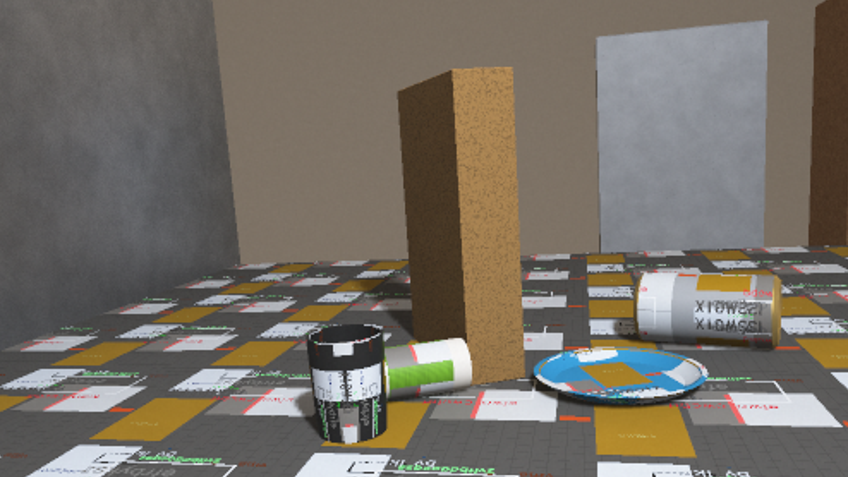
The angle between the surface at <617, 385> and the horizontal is 1 degree.
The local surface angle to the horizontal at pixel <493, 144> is 90 degrees.
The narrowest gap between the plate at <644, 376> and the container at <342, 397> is 0.128m.
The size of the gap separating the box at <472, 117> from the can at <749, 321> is 0.130m.
